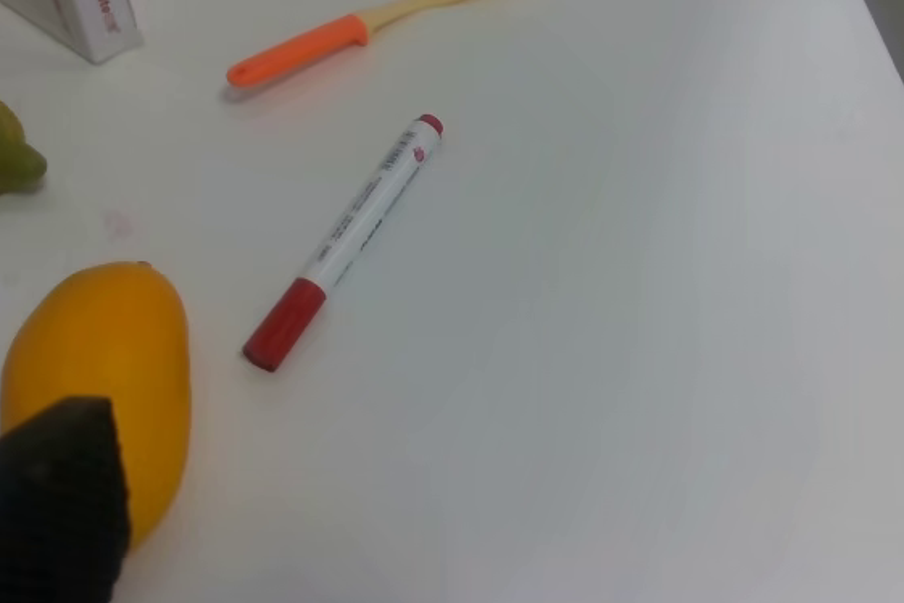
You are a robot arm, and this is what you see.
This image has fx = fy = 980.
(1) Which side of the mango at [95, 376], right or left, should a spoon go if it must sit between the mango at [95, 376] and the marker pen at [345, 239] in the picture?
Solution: right
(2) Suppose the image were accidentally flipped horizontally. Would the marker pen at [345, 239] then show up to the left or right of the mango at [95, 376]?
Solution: left
